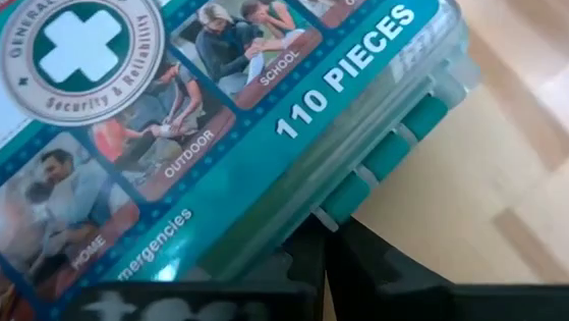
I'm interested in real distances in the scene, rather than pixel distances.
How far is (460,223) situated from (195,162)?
89 millimetres

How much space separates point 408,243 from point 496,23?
91 mm

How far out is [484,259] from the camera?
0.347ft

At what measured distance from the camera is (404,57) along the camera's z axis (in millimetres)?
80

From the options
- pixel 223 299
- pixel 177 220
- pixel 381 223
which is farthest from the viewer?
pixel 381 223

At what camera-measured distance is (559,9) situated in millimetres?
124

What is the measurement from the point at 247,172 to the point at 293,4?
44 mm

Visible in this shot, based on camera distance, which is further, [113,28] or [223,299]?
[113,28]

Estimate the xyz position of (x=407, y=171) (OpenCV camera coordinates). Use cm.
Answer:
(4.3, 0.4, 11.4)

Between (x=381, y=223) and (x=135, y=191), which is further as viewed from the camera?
(x=381, y=223)

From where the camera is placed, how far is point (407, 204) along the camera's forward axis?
0.365 ft

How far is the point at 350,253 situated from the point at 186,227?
3.7 cm

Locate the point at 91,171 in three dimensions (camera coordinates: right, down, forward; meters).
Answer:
(-0.046, 0.003, 0.079)

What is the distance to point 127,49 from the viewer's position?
85mm

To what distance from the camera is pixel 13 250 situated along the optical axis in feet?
0.253

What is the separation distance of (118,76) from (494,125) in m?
0.122

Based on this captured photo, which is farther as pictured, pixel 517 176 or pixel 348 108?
pixel 517 176

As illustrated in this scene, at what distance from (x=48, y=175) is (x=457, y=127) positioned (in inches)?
4.92

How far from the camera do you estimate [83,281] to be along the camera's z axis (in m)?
0.074

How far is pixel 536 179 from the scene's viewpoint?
0.362 feet

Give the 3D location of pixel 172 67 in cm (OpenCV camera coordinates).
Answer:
(-2.8, -2.3, 8.3)

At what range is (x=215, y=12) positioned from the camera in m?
0.085

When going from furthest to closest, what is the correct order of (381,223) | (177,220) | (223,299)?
(381,223) > (177,220) > (223,299)
